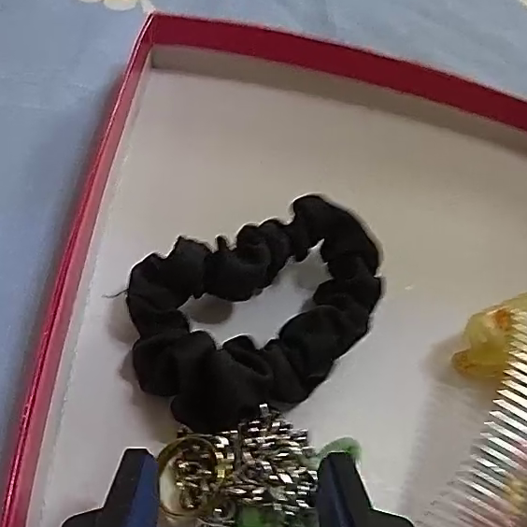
> With respect to the black scrunchie, does the red-rimmed tray at pixel column 478, row 190 appear down or up in the frame?
up
> In comparison to the red-rimmed tray at pixel column 478, row 190, how is the black scrunchie placed relative to the camera: farther or closer?
closer
> I'm curious, is the black scrunchie wider than 9 centimetres?
nope
> Which is it in the photo: is the black scrunchie to the left or to the right of the red-rimmed tray at pixel column 478, row 190?
left
